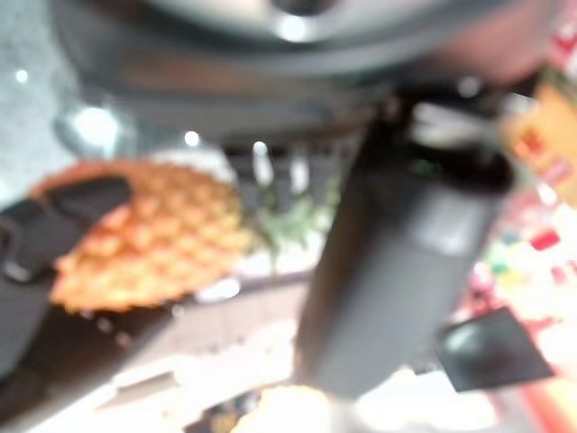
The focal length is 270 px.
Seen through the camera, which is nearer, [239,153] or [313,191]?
[239,153]

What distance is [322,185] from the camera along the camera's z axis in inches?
6.74

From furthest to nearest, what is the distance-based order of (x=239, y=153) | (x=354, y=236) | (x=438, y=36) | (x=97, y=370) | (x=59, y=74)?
(x=59, y=74) > (x=97, y=370) > (x=239, y=153) > (x=354, y=236) > (x=438, y=36)

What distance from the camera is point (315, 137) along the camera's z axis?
0.074 m

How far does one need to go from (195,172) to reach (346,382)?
0.510 ft

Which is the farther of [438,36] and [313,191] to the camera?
[313,191]

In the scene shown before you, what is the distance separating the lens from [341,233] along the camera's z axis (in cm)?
7.0

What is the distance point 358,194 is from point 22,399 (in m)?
0.204

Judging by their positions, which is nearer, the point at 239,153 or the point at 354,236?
the point at 354,236

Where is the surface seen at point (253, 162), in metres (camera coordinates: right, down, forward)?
(-0.022, -0.029, 0.124)

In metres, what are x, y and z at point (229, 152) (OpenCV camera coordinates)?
(-0.030, -0.031, 0.113)

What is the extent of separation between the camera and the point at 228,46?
44 mm

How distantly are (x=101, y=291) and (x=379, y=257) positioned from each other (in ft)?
0.562

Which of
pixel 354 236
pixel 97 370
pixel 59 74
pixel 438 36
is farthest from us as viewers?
pixel 59 74

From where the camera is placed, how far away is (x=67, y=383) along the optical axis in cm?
15.9

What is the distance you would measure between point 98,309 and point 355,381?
0.182 metres

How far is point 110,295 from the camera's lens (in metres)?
0.167

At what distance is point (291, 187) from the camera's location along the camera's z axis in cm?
17.4

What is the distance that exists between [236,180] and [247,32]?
0.110m

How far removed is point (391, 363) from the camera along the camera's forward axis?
8.0 centimetres

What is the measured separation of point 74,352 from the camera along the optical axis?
0.544 ft

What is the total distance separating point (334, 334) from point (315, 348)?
11mm

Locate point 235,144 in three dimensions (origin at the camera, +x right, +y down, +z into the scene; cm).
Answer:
(-2.0, -2.5, 8.3)
